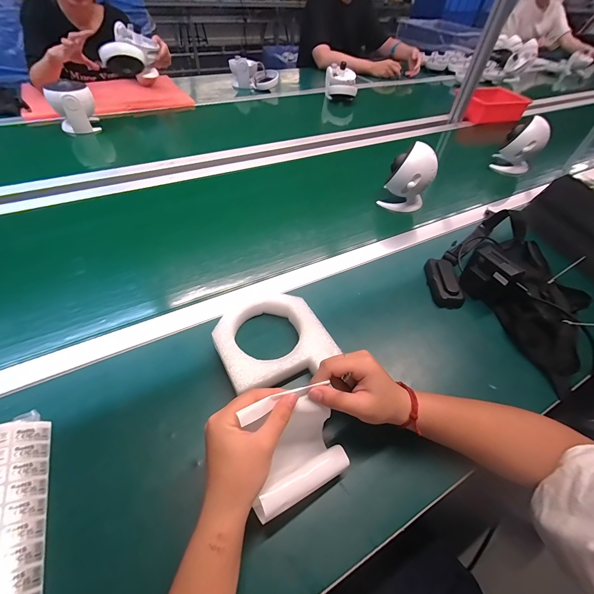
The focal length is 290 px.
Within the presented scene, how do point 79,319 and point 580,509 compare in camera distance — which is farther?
point 79,319

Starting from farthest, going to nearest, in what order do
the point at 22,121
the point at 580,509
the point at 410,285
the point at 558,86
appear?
the point at 558,86, the point at 22,121, the point at 410,285, the point at 580,509

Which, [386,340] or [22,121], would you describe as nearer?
[386,340]

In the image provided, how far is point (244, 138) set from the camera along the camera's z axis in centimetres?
132.8

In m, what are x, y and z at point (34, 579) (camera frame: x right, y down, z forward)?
(-0.238, 0.256, 0.264)

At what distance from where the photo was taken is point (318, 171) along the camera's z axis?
102.5 centimetres

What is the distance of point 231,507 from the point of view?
24.5cm

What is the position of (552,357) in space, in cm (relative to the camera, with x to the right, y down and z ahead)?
(38.4, 9.0, 43.8)

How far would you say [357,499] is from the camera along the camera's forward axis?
12.73 inches

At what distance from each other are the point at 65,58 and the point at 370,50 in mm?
1543

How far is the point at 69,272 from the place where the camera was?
1.716ft

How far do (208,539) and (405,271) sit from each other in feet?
1.56

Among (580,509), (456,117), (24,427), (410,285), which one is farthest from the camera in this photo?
(456,117)

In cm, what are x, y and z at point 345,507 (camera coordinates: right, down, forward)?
(5.3, 23.0, 31.8)

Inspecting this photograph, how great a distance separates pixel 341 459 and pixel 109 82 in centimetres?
149.0

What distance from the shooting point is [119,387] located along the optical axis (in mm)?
374

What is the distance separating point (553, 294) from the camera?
1.489ft

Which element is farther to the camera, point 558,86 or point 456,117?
point 558,86

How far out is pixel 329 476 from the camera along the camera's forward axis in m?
0.31

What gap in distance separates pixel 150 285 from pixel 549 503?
0.59 meters

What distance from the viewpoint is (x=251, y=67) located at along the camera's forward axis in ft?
3.91

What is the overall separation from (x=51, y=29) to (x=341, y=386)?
4.917 ft

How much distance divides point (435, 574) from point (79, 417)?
0.56 m
